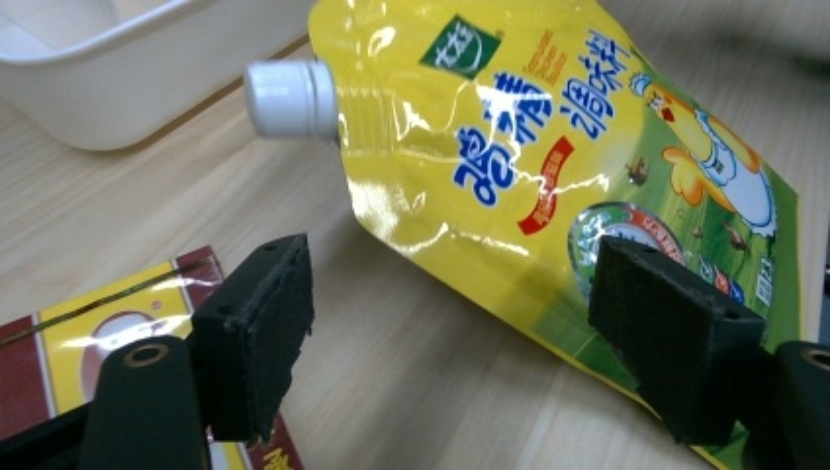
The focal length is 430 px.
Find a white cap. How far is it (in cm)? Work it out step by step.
Pixel: (288, 85)
Edge pixels: (247, 98), (333, 98)
Size in the image = 333 - 247 = 86 px
True size ≈ 2.2 cm
Distance from the camera = focal length * true size / size in the image = 430 * 2.2 / 86 = 11.0 cm
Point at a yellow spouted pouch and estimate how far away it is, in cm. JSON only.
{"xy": [525, 145], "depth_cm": 13.5}
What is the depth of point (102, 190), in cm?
16.5
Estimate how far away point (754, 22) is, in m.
0.29
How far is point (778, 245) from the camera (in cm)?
17.2
